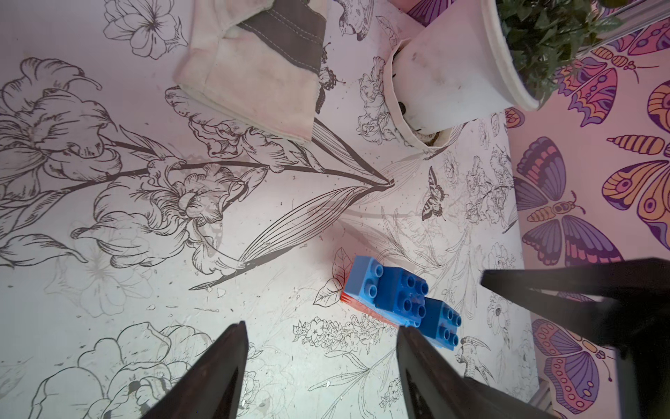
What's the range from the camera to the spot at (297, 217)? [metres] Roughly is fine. Looking through the camera, the spot at (297, 217) is about 0.25 metres away.
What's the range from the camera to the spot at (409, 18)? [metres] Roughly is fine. Looking through the camera, the spot at (409, 18) is about 0.41 metres away.
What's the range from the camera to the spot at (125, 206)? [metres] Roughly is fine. Looking through the camera, the spot at (125, 206) is about 0.17 metres away.
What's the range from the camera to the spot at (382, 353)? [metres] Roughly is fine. Looking through the camera, the spot at (382, 353) is about 0.29 metres away.
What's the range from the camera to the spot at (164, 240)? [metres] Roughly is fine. Looking through the camera, the spot at (164, 240) is about 0.18 metres away.
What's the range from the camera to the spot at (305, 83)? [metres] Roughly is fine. Looking through the camera, the spot at (305, 83) is about 0.26 metres away.
